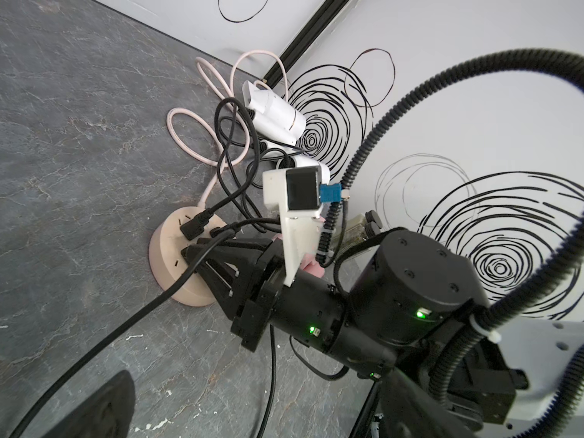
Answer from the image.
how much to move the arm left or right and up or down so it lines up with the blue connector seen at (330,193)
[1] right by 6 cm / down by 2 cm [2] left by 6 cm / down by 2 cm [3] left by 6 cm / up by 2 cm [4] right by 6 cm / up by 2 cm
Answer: [4]
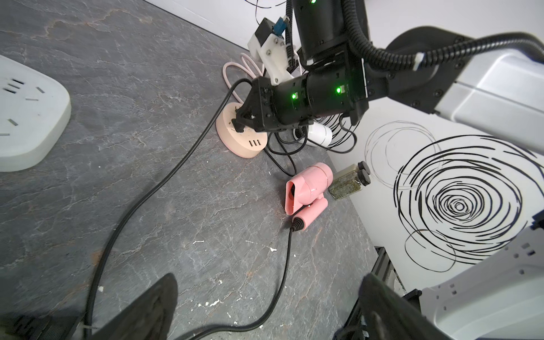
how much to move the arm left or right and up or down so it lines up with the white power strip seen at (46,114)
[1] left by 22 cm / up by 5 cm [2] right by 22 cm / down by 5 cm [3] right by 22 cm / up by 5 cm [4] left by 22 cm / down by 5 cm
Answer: [1]
